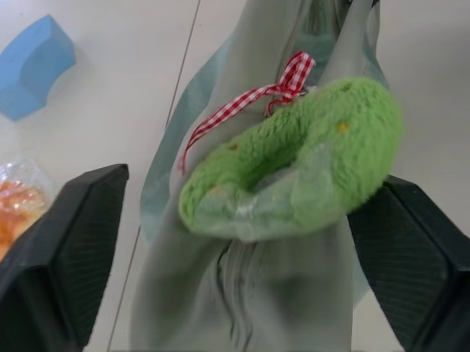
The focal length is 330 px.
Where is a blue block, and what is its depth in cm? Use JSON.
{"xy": [22, 75], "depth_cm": 39.2}
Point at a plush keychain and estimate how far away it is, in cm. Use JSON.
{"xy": [331, 142], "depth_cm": 7.2}
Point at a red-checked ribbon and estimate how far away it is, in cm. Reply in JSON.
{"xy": [299, 65], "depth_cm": 11.0}
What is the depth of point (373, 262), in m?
0.08
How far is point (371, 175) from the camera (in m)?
0.07
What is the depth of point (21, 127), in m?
0.41
